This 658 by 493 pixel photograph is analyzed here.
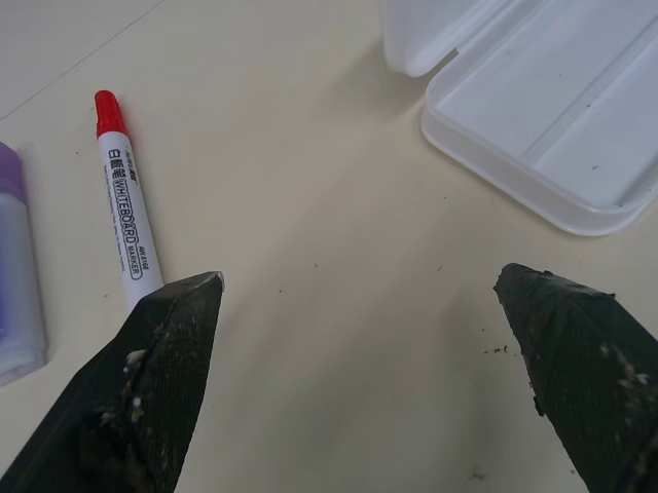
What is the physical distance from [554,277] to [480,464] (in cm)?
5.8

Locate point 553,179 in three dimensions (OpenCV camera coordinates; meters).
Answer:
(0.084, -0.026, 0.149)

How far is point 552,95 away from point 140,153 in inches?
7.24

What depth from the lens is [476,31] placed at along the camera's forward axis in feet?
0.566

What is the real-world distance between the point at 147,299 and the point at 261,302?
2.90 inches

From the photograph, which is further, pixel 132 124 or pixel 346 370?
pixel 132 124

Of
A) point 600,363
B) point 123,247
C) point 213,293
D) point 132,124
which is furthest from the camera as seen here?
point 132,124

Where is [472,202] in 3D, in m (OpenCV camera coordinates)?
(0.054, -0.017, 0.152)

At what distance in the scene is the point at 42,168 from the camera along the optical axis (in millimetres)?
198

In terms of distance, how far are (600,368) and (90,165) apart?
0.213 meters

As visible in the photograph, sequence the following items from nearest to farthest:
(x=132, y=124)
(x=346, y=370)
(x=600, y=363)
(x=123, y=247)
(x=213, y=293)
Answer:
(x=600, y=363)
(x=213, y=293)
(x=346, y=370)
(x=123, y=247)
(x=132, y=124)

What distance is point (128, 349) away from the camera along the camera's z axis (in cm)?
6.5

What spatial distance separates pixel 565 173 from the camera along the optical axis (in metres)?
0.150

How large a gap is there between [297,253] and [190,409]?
0.277 ft

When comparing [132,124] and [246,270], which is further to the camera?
[132,124]

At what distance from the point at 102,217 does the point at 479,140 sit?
16.4cm

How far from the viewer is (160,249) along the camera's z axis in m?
0.168

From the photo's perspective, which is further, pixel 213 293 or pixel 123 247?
pixel 123 247

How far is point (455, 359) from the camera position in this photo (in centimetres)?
12.6

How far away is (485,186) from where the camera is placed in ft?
0.505

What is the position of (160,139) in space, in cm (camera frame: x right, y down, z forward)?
(-8.0, -5.3, 19.4)

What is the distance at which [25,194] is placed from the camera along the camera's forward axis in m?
0.192

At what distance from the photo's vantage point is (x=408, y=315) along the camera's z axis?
138mm
